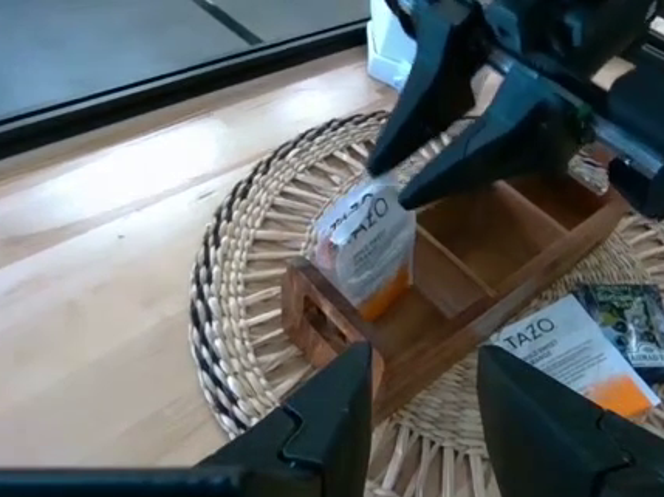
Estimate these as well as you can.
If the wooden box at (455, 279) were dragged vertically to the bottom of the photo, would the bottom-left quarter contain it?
No
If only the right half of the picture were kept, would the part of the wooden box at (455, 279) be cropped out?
No
